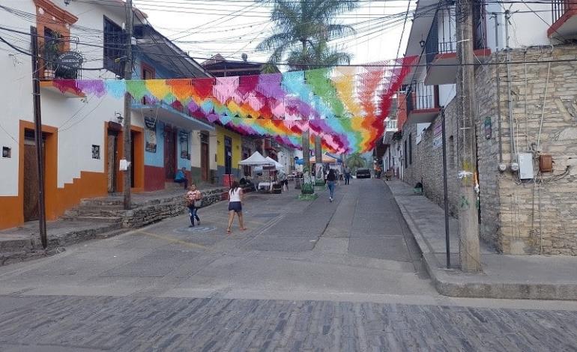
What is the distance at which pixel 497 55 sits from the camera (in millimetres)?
8977

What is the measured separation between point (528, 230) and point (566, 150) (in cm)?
168

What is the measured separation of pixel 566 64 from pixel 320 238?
256 inches

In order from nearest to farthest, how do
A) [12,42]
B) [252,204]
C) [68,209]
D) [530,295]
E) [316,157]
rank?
[530,295] < [12,42] < [68,209] < [252,204] < [316,157]

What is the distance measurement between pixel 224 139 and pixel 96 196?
14469 millimetres

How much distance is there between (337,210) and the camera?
1689cm

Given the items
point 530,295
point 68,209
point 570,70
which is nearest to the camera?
point 530,295

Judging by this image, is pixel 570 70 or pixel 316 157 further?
pixel 316 157

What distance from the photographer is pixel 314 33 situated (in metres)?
20.9

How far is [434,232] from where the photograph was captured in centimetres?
1131

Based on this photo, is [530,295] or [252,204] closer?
[530,295]

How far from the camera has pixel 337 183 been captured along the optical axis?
34344mm

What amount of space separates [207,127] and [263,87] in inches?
532

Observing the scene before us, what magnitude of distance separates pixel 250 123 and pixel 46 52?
24.7ft

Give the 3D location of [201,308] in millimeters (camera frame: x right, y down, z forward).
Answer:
(-1173, 1787, 6113)

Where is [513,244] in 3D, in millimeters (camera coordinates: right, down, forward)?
(4379, 1333, 8852)

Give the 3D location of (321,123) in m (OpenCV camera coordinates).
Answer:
(1.12, -1.77, 15.28)

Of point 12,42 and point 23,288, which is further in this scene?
point 12,42

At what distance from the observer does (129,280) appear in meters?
7.91

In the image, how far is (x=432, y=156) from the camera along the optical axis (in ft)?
57.8

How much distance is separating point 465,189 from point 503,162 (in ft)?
6.31

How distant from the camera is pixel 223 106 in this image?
12195mm

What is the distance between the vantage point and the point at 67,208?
1401 cm
